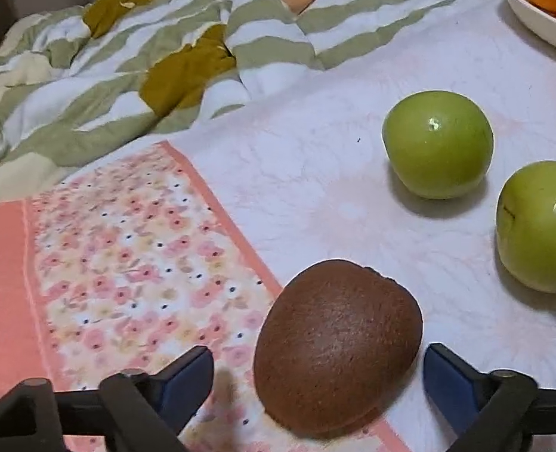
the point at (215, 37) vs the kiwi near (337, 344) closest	the kiwi near (337, 344)
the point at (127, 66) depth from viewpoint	73 cm
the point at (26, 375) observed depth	19 cm
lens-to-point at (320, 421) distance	14 cm
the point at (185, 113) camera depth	61 cm
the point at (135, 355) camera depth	19 cm
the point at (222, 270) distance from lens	21 cm
